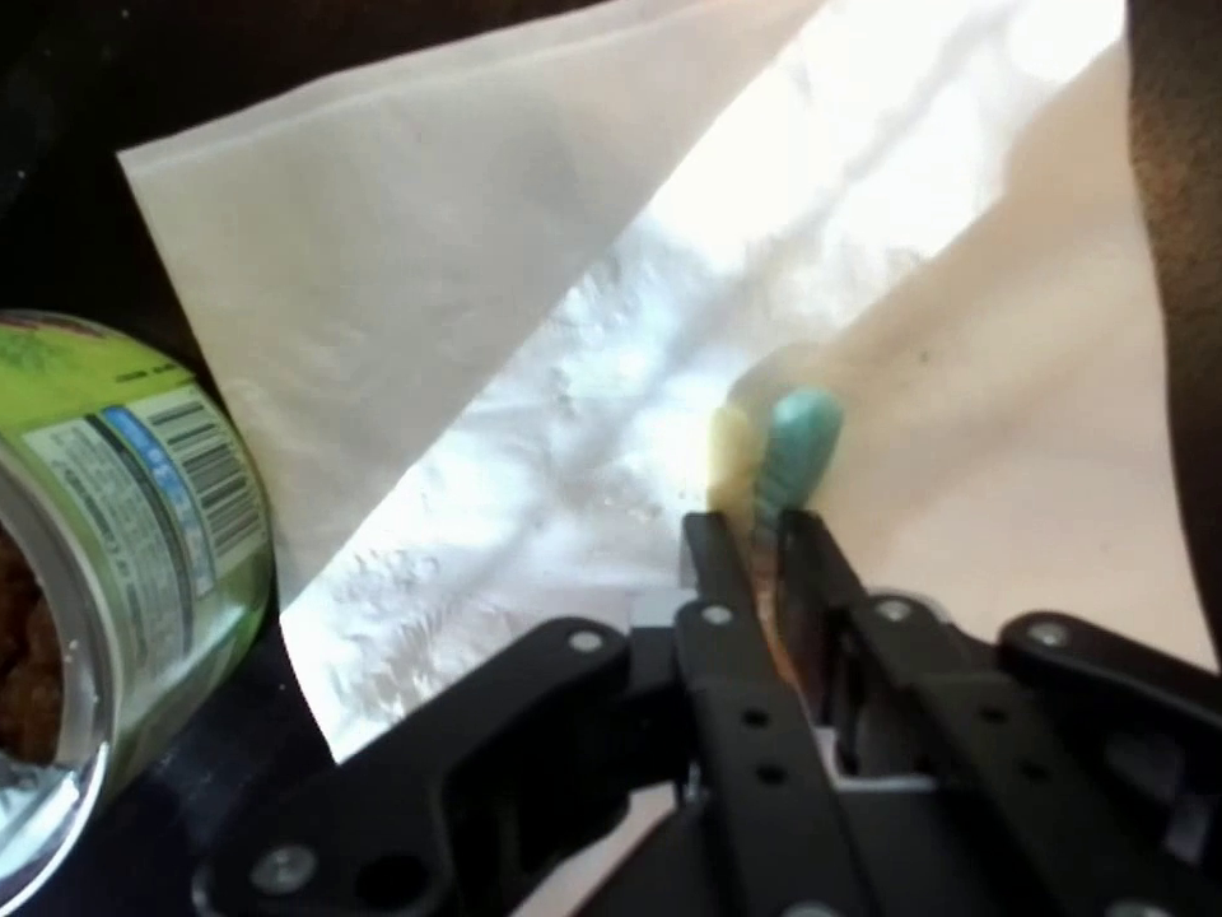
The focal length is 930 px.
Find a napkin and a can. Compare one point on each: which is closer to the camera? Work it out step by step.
Napkin: pixel (502, 240), depth: about 16.5 cm
Can: pixel (55, 412), depth: about 12.9 cm
Comparison: 12.9 < 16.5
Closer: can
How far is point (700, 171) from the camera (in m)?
0.163
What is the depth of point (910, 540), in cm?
17.8
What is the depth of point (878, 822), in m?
0.091
